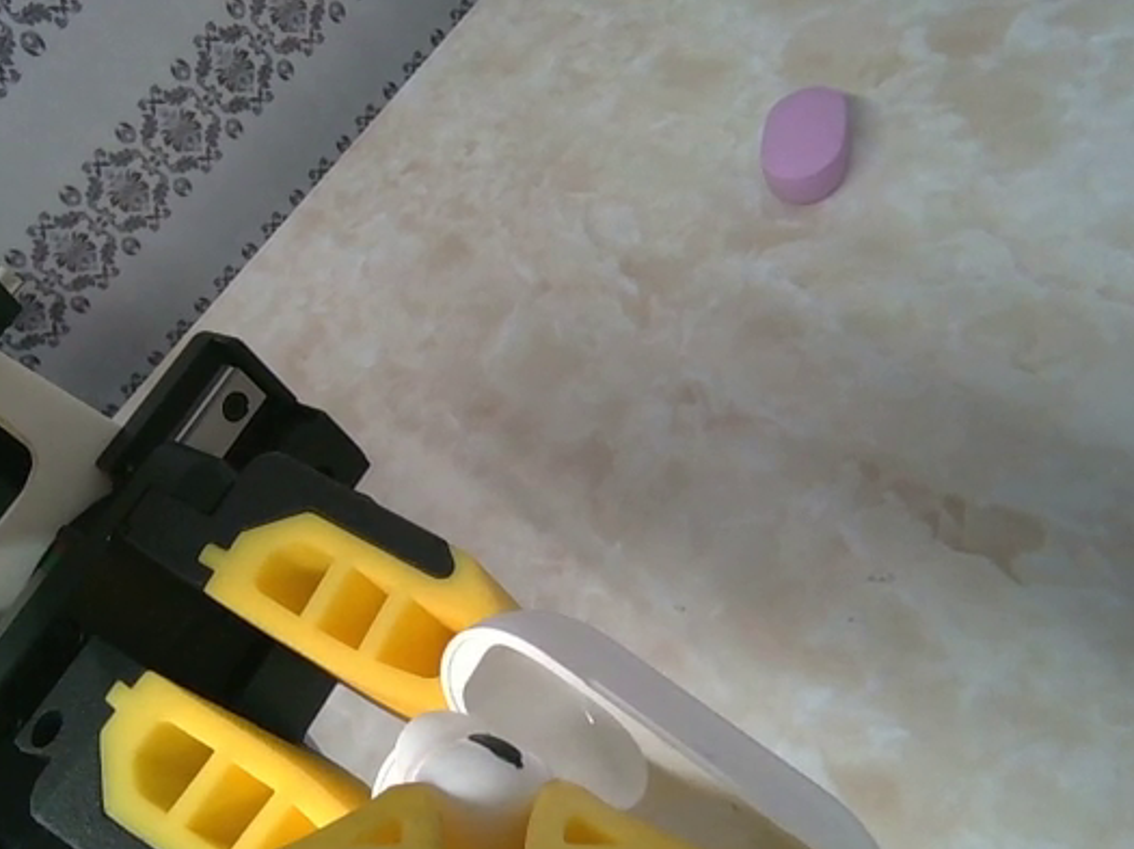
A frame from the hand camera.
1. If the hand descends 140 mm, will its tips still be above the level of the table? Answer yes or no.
yes
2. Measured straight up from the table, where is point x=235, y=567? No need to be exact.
roughly 276 mm
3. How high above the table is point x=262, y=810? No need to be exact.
roughly 272 mm
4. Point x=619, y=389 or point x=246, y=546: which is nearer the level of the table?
point x=619, y=389
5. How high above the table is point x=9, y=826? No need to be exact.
roughly 269 mm
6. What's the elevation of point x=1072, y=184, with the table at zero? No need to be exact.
roughly 0 mm
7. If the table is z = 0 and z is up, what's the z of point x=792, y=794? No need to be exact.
roughly 270 mm
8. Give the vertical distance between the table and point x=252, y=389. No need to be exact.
roughly 266 mm
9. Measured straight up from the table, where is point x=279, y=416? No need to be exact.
roughly 257 mm
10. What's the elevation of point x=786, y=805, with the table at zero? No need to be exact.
roughly 271 mm
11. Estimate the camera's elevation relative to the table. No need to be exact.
roughly 369 mm
